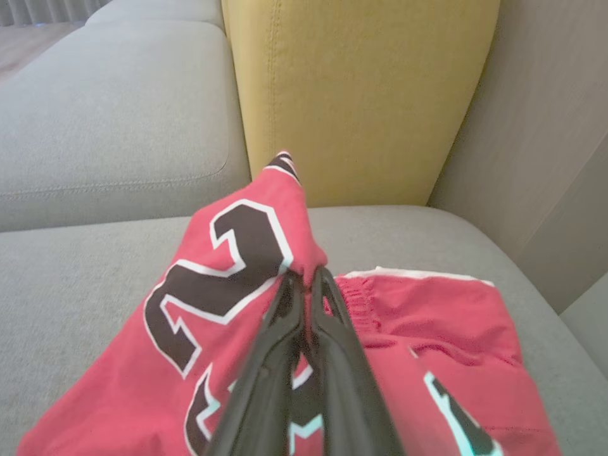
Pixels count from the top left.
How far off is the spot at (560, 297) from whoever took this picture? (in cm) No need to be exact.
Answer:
43
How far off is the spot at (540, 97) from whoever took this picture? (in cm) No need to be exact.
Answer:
37
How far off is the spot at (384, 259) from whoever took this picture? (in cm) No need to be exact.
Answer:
33
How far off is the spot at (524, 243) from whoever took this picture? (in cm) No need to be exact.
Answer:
41
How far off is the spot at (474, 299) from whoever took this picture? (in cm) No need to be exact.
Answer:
25
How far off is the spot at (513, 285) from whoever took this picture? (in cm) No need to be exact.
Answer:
32
